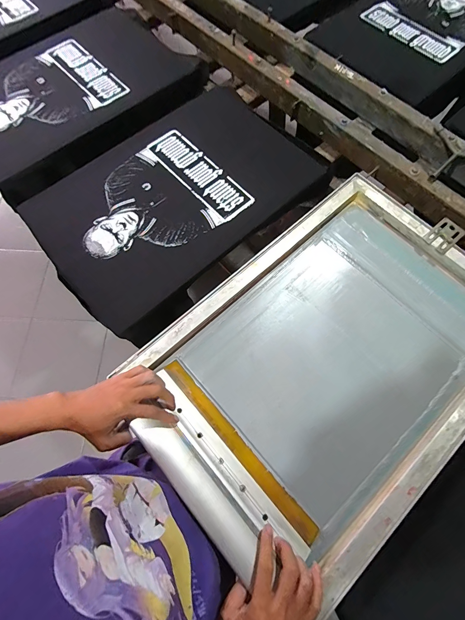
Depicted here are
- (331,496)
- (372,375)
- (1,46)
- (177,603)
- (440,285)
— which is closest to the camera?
(177,603)

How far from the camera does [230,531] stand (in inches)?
16.29

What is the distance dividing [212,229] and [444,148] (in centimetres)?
56.9

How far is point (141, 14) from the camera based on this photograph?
0.93 m

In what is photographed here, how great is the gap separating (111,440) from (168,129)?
70.9cm

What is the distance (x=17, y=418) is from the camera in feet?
1.29

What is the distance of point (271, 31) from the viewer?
2.632ft

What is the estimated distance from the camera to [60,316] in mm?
1617

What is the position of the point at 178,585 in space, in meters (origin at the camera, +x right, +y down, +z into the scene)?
(-0.062, 0.319, 0.344)

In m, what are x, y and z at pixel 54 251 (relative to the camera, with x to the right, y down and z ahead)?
(-0.387, -0.127, 0.645)

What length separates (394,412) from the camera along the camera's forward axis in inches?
20.14

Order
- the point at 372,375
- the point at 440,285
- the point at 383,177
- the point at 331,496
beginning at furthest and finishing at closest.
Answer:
the point at 383,177
the point at 440,285
the point at 372,375
the point at 331,496

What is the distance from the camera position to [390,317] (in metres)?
0.57

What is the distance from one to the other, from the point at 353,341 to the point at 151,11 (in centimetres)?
115.7

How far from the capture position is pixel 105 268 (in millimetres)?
618

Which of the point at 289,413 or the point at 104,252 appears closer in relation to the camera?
the point at 289,413

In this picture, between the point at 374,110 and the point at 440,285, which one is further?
the point at 374,110

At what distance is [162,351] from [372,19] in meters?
1.14

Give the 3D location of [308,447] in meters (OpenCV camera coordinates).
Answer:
(0.125, 0.226, 0.489)

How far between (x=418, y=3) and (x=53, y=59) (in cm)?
109.9

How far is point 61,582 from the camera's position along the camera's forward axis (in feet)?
0.71

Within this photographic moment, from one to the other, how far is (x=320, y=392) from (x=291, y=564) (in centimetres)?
24.2

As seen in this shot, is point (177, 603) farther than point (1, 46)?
No
